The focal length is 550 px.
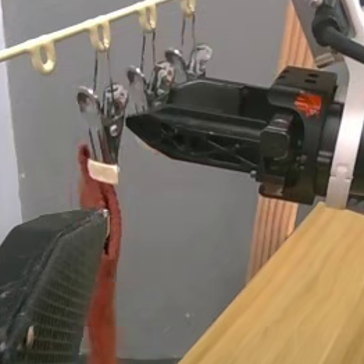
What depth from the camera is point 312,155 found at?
0.245m

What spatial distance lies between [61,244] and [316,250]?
1.654 feet

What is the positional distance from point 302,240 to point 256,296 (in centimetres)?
11.2

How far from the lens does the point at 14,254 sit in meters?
0.079

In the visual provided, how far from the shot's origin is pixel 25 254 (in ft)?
0.257

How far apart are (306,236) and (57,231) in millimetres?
520

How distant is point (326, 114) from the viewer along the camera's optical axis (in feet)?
0.803

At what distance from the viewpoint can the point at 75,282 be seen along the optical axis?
8.6 cm

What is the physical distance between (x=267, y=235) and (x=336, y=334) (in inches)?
7.05

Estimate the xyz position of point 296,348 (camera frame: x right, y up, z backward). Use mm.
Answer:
(92, -134, -430)

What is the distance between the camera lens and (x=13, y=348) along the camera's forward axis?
0.210ft

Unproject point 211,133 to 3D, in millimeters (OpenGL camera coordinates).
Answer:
(14, 22, -254)

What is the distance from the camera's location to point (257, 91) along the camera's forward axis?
0.265m

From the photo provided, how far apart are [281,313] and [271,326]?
0.020 meters

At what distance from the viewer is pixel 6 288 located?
71 mm

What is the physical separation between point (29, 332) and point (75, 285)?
0.061 feet

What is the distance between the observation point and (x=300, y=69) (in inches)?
10.39

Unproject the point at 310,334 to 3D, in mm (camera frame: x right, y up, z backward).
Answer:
(107, -127, -443)
